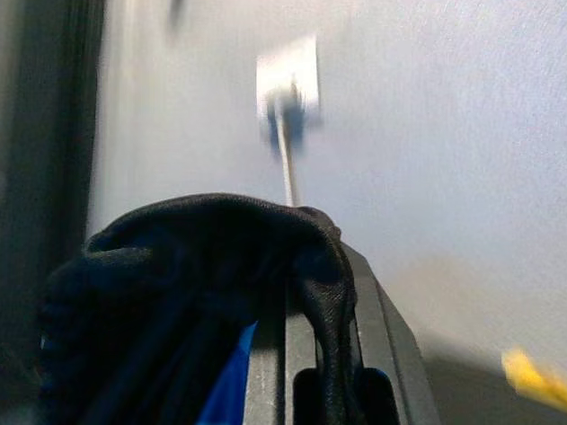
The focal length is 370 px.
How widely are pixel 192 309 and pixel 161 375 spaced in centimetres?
2.5

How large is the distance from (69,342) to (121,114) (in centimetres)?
56.5

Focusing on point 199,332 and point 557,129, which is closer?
point 199,332

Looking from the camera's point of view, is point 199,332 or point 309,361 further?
point 199,332

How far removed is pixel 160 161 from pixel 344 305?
49.4 centimetres

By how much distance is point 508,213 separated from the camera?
0.260 metres

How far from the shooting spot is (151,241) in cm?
8.9

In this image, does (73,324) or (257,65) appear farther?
(257,65)

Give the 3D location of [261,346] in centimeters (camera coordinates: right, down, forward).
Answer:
(-0.4, 2.6, 7.2)

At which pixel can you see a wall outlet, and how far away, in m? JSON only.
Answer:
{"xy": [287, 73], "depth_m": 0.388}

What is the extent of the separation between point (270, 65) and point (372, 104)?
13.8 cm

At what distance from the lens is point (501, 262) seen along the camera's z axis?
0.849ft

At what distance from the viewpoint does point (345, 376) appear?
6.7cm

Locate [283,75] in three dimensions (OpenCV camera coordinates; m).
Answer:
(0.000, -0.148, 0.391)

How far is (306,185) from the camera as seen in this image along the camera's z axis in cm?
36.2

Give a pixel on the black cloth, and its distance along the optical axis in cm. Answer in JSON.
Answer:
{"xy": [201, 268], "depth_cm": 9.3}

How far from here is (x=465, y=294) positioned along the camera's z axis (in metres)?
0.268

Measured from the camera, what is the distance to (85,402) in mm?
105

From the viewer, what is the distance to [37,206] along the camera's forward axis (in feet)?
1.696
